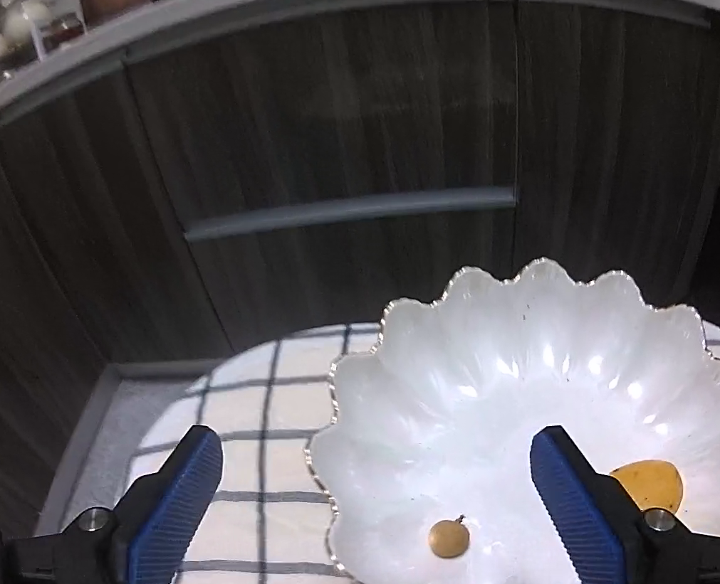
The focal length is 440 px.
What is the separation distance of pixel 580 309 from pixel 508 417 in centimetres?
10.3

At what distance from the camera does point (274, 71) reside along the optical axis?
57.7cm

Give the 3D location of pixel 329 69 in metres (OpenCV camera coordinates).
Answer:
(-0.046, -0.323, 0.575)

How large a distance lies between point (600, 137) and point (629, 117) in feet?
0.214

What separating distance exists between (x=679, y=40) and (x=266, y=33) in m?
0.644

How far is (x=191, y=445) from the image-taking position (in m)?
0.095

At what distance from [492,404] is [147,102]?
65.8cm

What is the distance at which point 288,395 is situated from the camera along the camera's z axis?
35.0cm

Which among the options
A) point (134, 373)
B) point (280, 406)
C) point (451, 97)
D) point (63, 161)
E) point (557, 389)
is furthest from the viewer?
point (134, 373)

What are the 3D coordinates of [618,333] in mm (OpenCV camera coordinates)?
(197, 30, 292)

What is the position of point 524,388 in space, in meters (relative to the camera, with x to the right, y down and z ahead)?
(0.124, 0.073, 0.309)

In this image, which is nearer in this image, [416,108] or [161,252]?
[416,108]

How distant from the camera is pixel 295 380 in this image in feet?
1.186

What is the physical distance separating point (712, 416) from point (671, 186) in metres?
0.603

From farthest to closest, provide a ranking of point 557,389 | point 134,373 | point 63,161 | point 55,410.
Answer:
point 134,373
point 55,410
point 63,161
point 557,389

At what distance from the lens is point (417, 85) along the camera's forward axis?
587 mm

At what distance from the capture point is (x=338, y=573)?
8.99 inches

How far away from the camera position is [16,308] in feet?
2.306

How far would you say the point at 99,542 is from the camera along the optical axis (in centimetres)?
6.0

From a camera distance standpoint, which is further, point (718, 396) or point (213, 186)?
point (213, 186)

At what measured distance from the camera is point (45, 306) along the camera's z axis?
79.5 cm

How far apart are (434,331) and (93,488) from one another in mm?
936

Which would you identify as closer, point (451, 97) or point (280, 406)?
point (280, 406)
